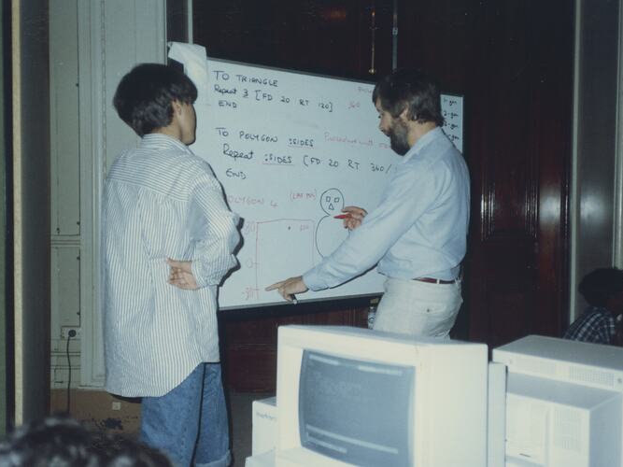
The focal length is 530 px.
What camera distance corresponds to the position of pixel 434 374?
2.91 feet

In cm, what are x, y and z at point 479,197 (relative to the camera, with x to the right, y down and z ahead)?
(113, -24, 353)

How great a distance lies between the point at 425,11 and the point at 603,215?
1755 millimetres

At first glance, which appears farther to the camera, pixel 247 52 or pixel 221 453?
pixel 247 52

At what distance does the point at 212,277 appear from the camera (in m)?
1.55

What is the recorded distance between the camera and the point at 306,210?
2.18m

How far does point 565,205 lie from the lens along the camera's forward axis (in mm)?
3491

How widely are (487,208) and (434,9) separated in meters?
1.34

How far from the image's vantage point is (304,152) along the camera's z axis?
2.16m

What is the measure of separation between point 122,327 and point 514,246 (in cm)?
278

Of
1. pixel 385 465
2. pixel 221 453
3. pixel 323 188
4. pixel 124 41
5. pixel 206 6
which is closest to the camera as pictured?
pixel 385 465

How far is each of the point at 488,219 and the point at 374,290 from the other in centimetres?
149

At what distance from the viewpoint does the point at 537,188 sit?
139 inches

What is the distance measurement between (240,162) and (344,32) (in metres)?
1.73

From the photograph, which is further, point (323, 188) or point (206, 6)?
point (206, 6)

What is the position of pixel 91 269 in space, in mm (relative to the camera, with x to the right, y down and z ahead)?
(-1106, 181, 2702)

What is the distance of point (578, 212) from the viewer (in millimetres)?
3473

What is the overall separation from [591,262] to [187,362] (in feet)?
9.46

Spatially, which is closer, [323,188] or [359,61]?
[323,188]

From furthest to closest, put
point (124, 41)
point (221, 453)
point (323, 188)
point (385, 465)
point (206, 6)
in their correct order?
point (206, 6), point (124, 41), point (323, 188), point (221, 453), point (385, 465)

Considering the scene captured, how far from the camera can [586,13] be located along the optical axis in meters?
3.43

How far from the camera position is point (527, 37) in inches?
136

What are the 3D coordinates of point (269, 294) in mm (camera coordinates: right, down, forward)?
(-165, 241, 2101)
